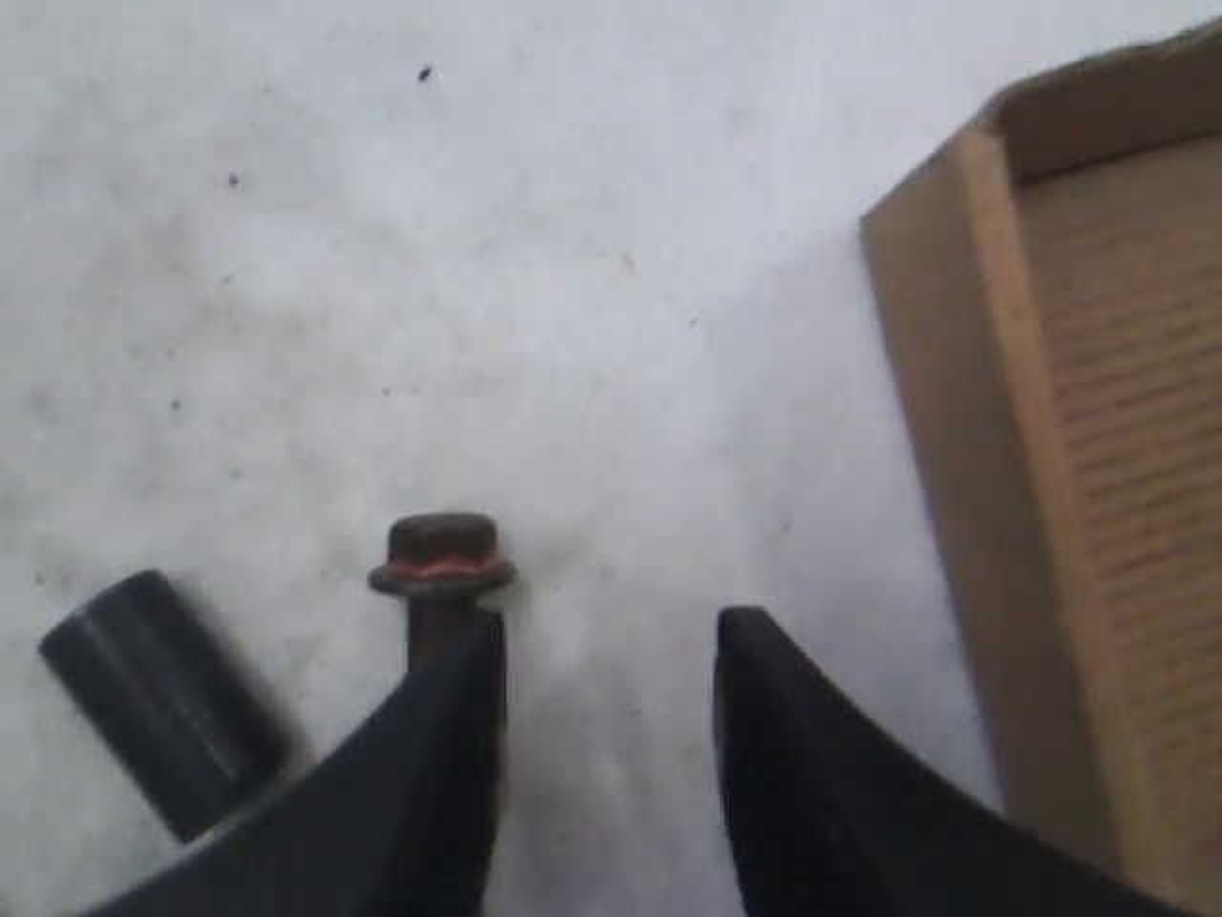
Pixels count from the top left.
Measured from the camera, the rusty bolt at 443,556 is 13.0 centimeters away.
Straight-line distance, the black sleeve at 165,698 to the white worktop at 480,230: 8.0 centimeters.
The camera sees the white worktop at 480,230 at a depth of 14.7 centimeters.
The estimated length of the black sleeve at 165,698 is 3.4 centimeters.
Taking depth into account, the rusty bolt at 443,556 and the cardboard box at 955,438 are 7.3 centimeters apart.
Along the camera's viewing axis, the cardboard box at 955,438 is 13.1 centimeters out.
